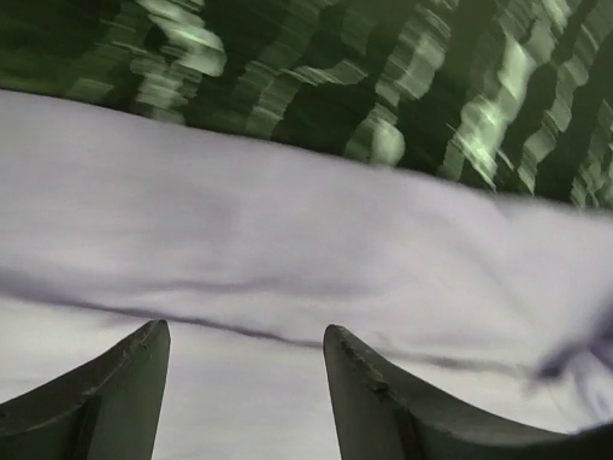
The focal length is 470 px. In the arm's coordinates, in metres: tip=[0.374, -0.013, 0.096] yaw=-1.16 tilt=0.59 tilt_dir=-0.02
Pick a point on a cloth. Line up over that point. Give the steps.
Cloth: at (37, 226)
Where the gripper would land: (200, 259)
Gap right in the image: about -0.070 m
Gap up in the image: about 0.020 m
Image right, in the arm's axes = (cos(yaw), sin(yaw)) = (cos(-1.16), sin(-1.16)) = (0.399, -0.917)
Image up, in the arm's axes = (-sin(yaw), cos(yaw)) = (0.917, 0.399)
Move = gap right * image right + gap up * image up = -0.070 * (0.399, -0.917) + 0.020 * (0.917, 0.399) = (-0.010, 0.072) m
Target = tip + move = (0.374, -0.013) + (-0.010, 0.072) = (0.364, 0.059) m
Distance to move = sqrt((-0.010)^2 + 0.072^2) = 0.073 m
Already lined up (within 0.02 m)? 0.073 >= 0.02, so no
